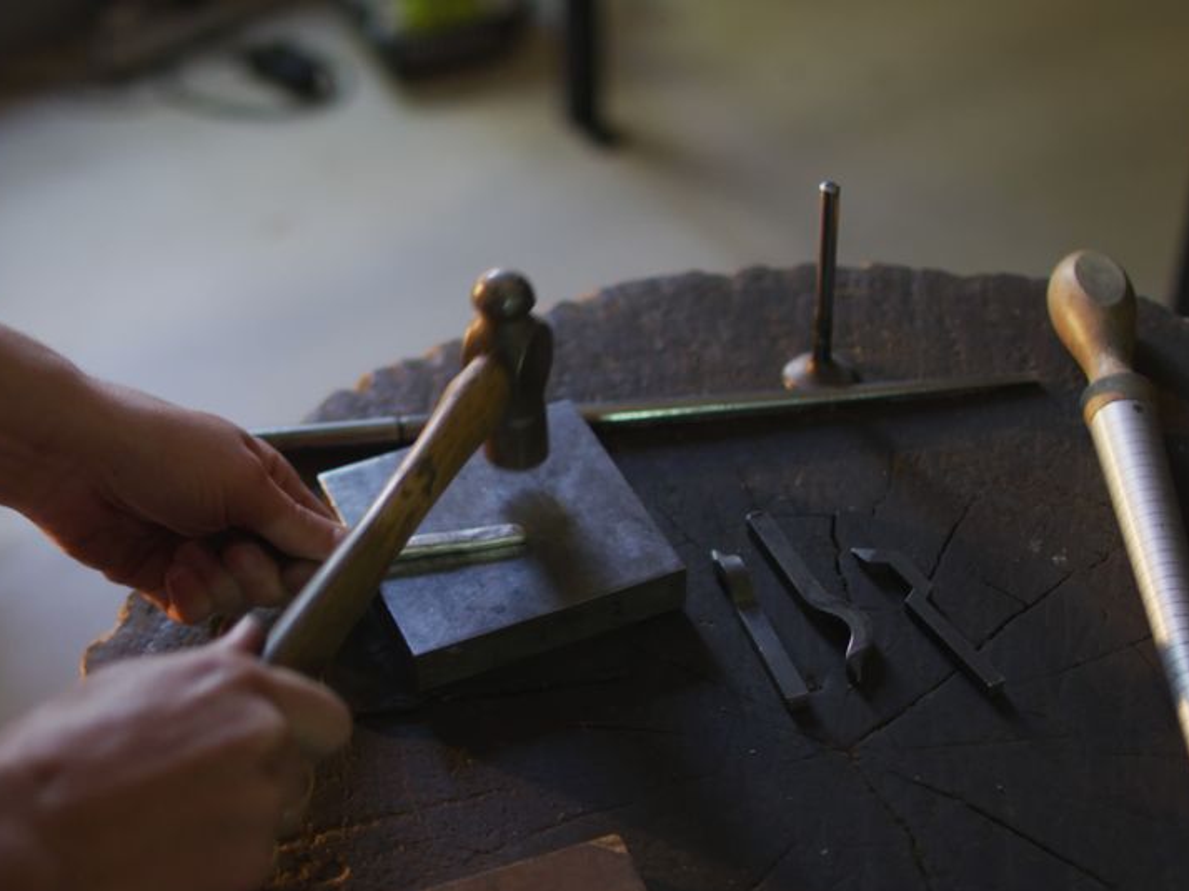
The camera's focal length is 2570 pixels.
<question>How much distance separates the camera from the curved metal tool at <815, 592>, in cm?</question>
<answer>100.2</answer>
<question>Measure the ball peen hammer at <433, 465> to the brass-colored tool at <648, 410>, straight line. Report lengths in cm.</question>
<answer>16.0</answer>
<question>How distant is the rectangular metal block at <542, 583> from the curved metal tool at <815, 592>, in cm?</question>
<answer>10.9</answer>
